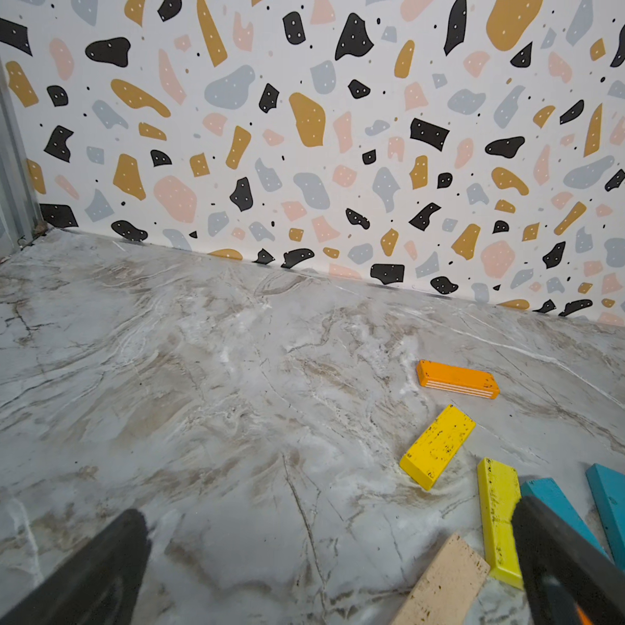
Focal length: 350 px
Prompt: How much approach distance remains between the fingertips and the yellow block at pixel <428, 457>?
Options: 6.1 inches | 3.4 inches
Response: 6.1 inches

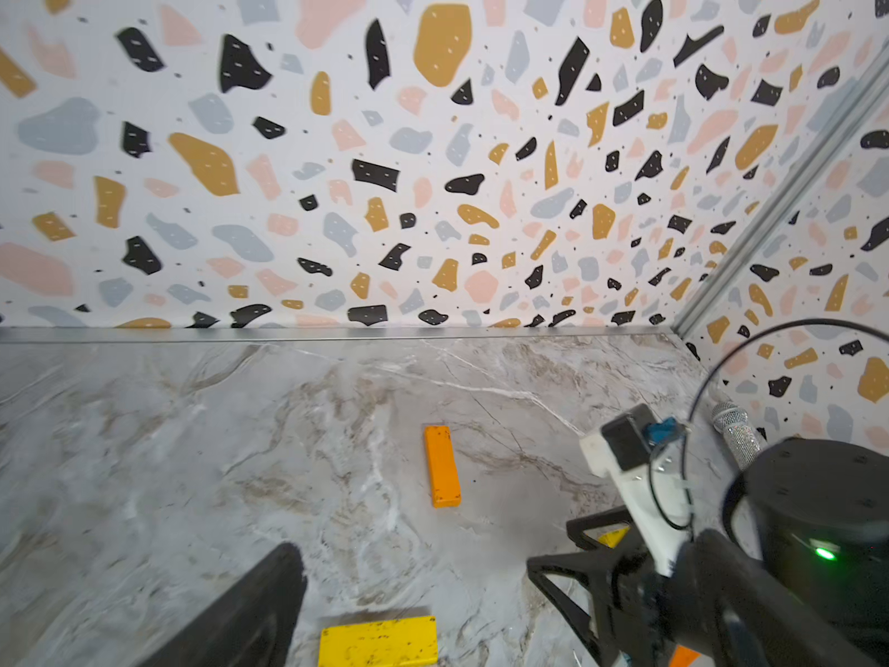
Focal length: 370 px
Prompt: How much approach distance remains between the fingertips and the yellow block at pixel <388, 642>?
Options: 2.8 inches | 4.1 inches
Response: 4.1 inches

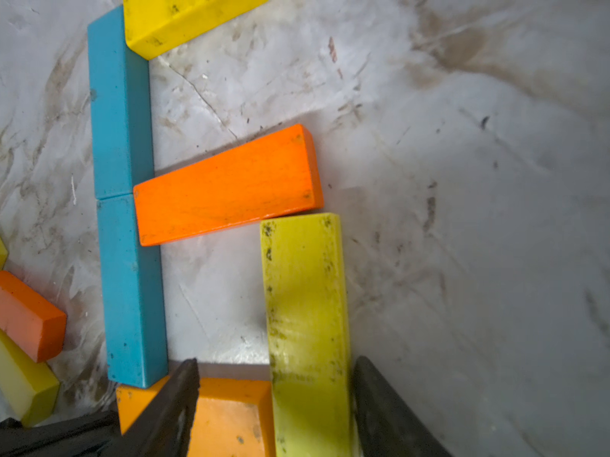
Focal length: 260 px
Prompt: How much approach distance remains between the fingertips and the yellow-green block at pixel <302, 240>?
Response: 0.6 inches

